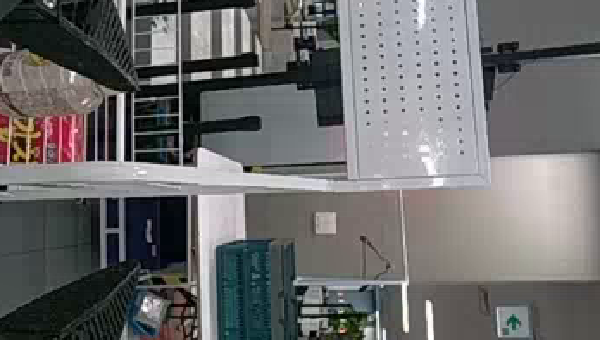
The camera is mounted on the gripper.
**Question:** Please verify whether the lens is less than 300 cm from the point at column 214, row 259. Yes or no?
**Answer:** yes

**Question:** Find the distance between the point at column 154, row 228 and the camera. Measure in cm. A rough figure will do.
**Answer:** The depth of the point at column 154, row 228 is 173 cm.

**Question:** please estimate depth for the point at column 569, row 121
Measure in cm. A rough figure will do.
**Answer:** The distance between the lens and the point at column 569, row 121 is 240 cm.

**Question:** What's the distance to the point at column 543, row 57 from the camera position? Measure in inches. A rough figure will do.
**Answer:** Relative to the camera, the point at column 543, row 57 sits at a depth of 56 in.

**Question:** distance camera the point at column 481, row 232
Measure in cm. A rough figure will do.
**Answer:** The z-distance from the camera to the point at column 481, row 232 is 211 cm.

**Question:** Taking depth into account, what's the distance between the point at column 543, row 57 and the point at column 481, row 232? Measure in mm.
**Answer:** The straight-line distance between the point at column 543, row 57 and the point at column 481, row 232 is 1024 mm.

